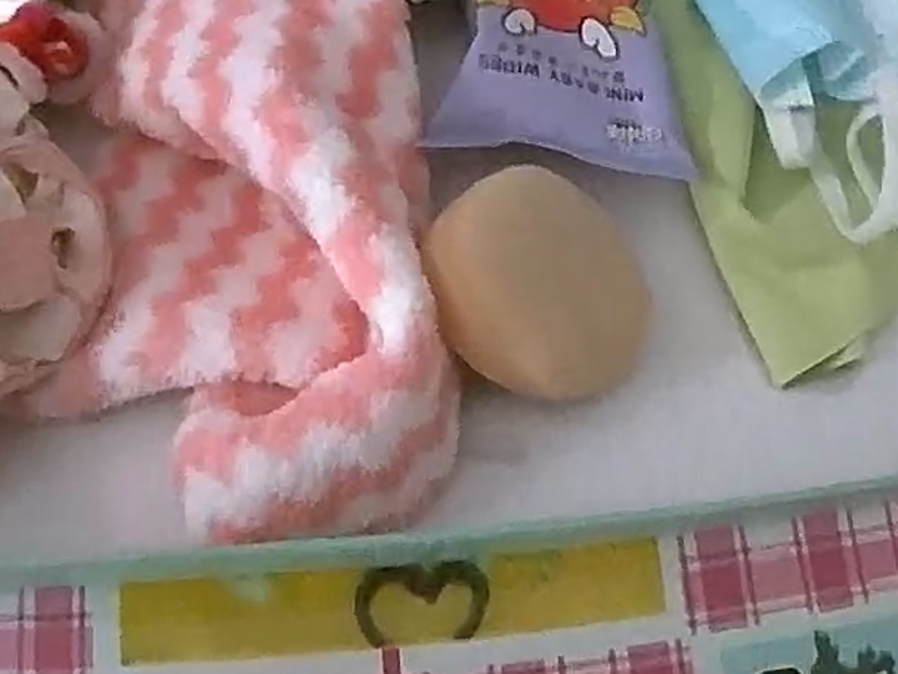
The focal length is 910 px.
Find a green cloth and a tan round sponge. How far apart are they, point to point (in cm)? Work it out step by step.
Green cloth: at (801, 237), depth ≈ 18.9 cm
Tan round sponge: at (535, 288), depth ≈ 17.1 cm
Difference across the image ≈ 7.1 cm
Depth difference = 18.9 − 17.1 = 1.8 cm
Distance = √(difference across the image² + depth difference²) = √(7.1² + 1.8²) = 7.3 cm
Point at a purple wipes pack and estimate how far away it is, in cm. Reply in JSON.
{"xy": [557, 45], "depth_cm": 20.0}
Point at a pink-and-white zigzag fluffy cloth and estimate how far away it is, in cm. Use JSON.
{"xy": [284, 133], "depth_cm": 17.2}
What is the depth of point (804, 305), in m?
0.186
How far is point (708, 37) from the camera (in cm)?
20.9
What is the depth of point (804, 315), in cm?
18.5
